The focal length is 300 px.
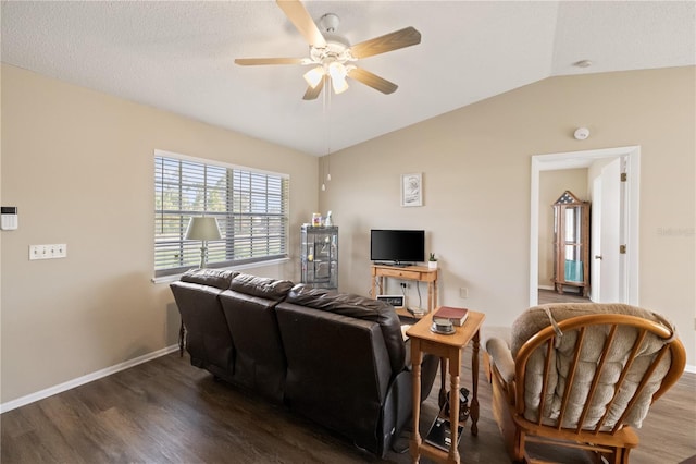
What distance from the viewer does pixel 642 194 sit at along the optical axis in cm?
299

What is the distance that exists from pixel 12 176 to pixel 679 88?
18.8ft

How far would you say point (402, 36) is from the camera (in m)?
1.69

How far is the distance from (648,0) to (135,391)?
484 centimetres

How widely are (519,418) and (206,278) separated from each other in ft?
7.34

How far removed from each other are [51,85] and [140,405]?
101 inches

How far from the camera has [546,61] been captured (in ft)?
9.86

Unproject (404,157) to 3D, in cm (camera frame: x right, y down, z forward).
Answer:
(83, -110, 439)

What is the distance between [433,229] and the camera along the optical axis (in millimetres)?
4164

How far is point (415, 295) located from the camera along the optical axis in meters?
4.35

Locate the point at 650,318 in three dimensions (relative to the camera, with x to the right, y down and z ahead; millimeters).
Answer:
(1260, 360, 1236)

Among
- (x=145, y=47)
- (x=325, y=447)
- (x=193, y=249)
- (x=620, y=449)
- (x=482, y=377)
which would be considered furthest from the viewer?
(x=193, y=249)

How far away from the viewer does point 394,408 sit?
1684 millimetres

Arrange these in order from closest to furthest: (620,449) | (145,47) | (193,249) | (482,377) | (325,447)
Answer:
(620,449) < (325,447) < (145,47) < (482,377) < (193,249)

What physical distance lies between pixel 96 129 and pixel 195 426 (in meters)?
2.54

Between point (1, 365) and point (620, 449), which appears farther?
point (1, 365)

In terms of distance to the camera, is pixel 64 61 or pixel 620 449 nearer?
pixel 620 449

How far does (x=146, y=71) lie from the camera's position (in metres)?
2.41

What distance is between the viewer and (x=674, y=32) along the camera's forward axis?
2408 millimetres

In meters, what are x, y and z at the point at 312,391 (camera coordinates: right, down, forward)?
(-0.22, 0.99, 1.84)

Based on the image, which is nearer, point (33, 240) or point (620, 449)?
point (620, 449)

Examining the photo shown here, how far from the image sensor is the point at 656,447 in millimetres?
1855

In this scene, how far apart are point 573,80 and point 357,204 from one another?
3060mm
